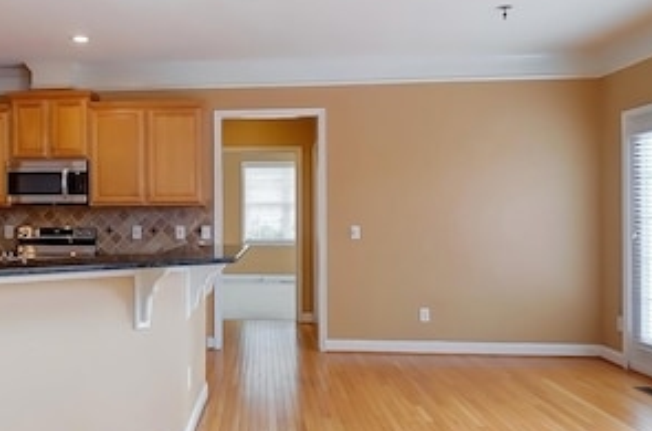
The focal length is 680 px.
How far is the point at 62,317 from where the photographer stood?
2825 mm

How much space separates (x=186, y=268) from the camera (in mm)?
3313

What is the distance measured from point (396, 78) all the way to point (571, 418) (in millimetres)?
3118

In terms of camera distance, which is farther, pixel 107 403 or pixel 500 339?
pixel 500 339

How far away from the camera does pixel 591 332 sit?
20.9 ft

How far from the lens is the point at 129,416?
3087 mm

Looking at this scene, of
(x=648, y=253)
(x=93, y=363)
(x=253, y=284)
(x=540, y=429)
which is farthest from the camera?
(x=253, y=284)

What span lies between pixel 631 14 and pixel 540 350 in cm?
280

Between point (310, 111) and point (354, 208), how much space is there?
0.95 metres

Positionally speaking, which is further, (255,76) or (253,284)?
(253,284)

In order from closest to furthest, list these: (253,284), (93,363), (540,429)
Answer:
1. (93,363)
2. (540,429)
3. (253,284)

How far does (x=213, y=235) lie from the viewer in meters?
6.11

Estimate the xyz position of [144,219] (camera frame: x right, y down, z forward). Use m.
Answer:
(-1.69, 0.04, 6.09)

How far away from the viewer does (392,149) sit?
20.4ft

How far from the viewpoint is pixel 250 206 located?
1081 cm

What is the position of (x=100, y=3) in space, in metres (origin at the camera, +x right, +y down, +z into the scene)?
(-1.44, -1.36, 4.12)

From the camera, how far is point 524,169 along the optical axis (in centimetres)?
630

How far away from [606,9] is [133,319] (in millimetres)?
3826

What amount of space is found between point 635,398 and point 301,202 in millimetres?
4192

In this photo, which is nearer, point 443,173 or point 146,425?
point 146,425

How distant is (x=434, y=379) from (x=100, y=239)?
3125 millimetres

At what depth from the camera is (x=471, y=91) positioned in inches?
247

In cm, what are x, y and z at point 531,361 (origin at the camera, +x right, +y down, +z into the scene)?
(165, 122, 610)
